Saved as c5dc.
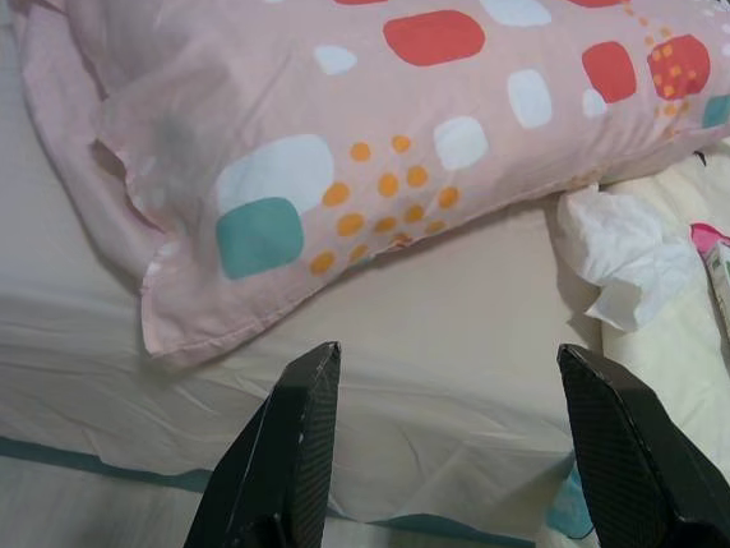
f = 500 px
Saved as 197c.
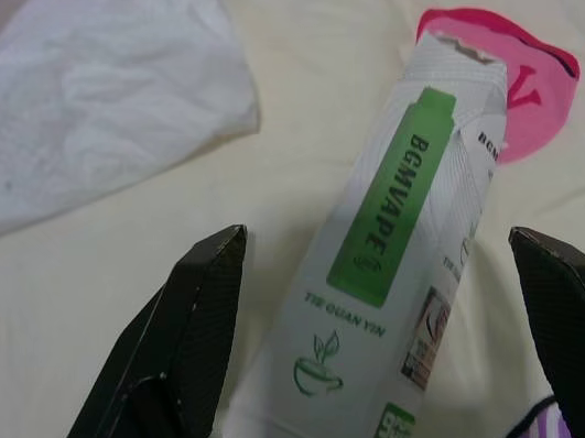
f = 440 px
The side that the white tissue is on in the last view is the left.
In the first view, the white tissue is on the right.
